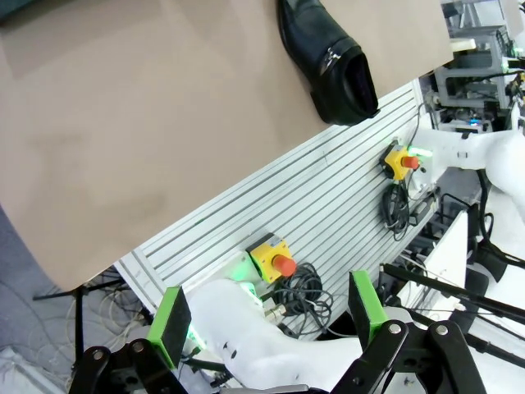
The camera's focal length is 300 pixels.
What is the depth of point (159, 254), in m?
0.55
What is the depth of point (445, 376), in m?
0.07
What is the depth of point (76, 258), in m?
0.34
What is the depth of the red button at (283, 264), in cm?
61.2
